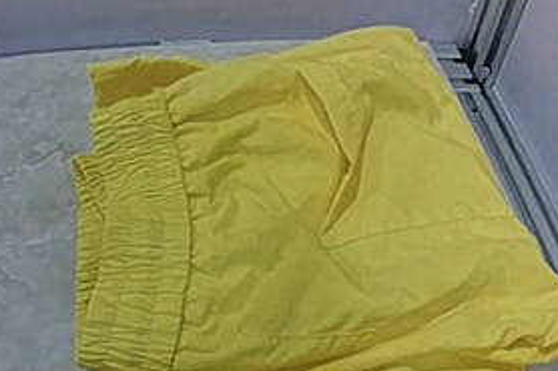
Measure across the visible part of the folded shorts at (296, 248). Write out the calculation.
Physical size ≈ 26.8 cm
Edge pixels: (78, 265), (528, 231)
Size in the image = √((528 − 78)² + (265 − 231)²) = 451 px
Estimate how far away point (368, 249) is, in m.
0.382
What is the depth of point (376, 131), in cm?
43.2
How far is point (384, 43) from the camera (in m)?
0.462
